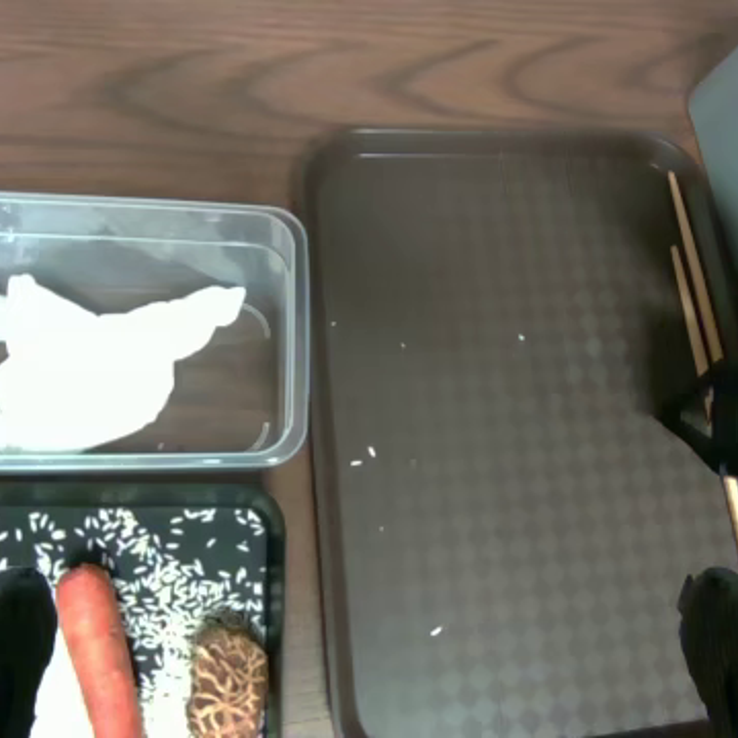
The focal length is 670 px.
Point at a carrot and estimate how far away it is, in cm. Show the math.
Position in the image: (87, 595)
Edges: (73, 660), (126, 647)
Size in pixels = sqrt((126 - 73)^2 + (660 - 647)^2) = 55 px
Physical size: about 2.6 cm
Depth = focal length * physical size / size in pixels = 670 * 2.6 / 55 = 31.7 cm
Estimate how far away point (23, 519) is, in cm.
37.0
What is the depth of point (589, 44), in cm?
52.4
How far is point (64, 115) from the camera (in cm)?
44.4
